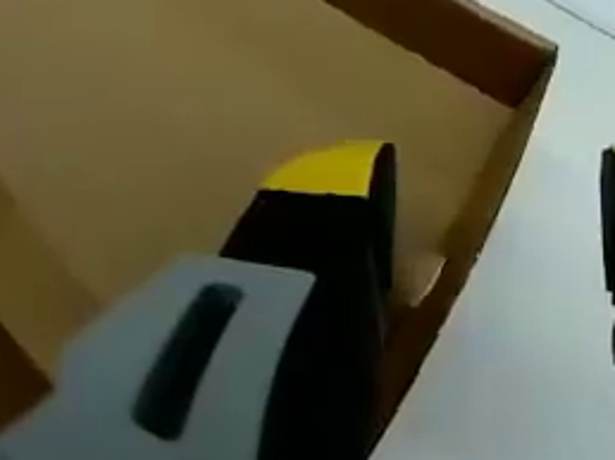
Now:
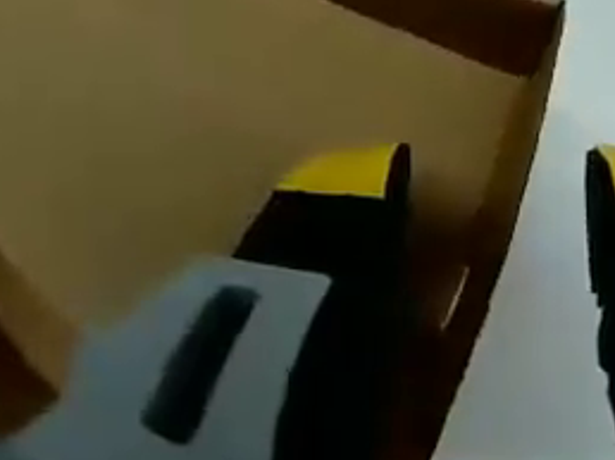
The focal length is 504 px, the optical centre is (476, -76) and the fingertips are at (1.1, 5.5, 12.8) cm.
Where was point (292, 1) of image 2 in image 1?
[309, 8]
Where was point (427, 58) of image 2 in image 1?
[427, 78]
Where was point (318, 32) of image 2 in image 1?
[330, 41]
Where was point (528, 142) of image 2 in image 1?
[508, 169]
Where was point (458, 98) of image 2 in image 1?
[450, 117]
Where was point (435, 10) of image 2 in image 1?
[439, 37]
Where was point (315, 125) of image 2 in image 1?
[316, 121]
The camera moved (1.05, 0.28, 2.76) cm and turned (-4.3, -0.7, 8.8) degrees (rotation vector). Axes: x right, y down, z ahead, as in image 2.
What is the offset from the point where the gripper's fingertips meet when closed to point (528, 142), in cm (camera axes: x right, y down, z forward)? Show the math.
In image 1: (508, 169)
Lens distortion: too large to triangulate
Estimated depth ~ 11.4 cm
Right of the camera ~ 1.3 cm
Down from the camera ~ 5.3 cm
From the fingertips = (right, down, depth) - fingertips = (1.3, 5.3, 11.4) - (1.1, 5.5, 12.8) = (0.2, -0.2, -1.4) cm
Between the fingers? yes
